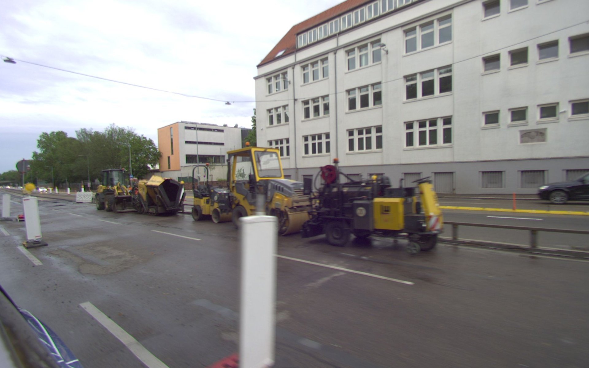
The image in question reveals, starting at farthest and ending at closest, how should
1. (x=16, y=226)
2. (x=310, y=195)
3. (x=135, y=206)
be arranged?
(x=135, y=206) > (x=16, y=226) > (x=310, y=195)

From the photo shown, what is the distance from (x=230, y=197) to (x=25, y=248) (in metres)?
5.49

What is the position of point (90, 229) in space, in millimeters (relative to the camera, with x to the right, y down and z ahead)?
(-6944, 1584, 10658)

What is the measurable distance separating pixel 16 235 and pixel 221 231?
6523 millimetres

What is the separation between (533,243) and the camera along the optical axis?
20.9ft

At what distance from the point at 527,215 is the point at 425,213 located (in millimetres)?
6383

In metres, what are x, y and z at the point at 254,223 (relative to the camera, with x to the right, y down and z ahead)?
(-1.19, 1.31, 10.26)

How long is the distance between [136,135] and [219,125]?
19419 millimetres

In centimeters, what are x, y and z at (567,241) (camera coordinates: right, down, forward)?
(641, 132, 706)

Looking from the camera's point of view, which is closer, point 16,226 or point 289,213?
point 289,213

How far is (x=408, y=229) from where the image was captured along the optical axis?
21.4ft

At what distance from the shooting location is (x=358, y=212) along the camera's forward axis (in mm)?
6840

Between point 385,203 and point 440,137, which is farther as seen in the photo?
point 440,137

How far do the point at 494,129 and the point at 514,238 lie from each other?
1687 centimetres

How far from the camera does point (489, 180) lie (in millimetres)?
21767

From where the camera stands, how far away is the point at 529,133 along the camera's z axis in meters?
20.0

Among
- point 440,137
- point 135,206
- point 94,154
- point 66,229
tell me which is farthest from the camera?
point 94,154

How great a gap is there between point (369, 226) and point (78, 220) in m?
13.5

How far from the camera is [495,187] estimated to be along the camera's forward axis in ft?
70.5

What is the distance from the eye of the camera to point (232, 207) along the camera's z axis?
416 inches

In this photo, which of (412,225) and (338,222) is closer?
(412,225)

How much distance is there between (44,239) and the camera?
28.8 feet

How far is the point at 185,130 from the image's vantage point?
67072mm
